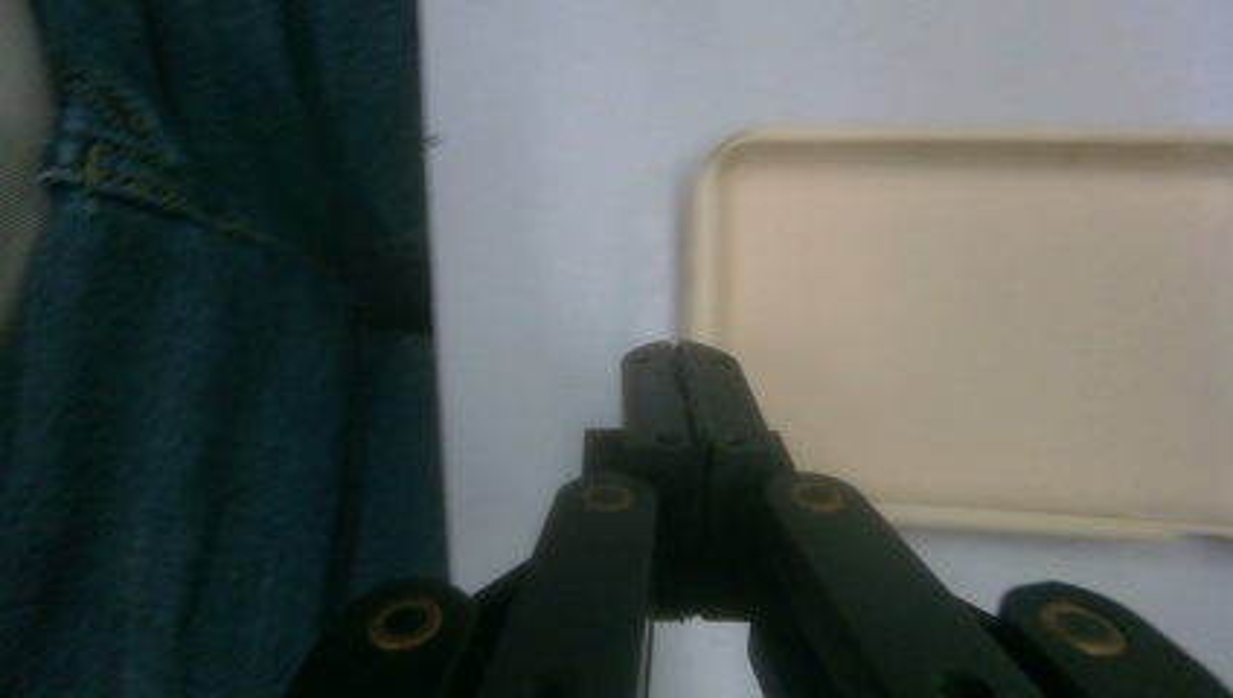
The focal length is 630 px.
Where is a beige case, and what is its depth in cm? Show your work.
Position in the image: (961, 286)
Endpoints: (958, 525), (963, 136)
Span in pixels = sqrt((963 - 958)^2 + (525 - 136)^2) = 389 px
Physical span ≈ 8.7 cm
Depth = focal length * physical span / span in pixels = 630 * 8.7 / 389 = 14.1 cm
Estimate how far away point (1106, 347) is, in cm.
13.5
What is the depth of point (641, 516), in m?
0.069
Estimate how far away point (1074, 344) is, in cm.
13.6
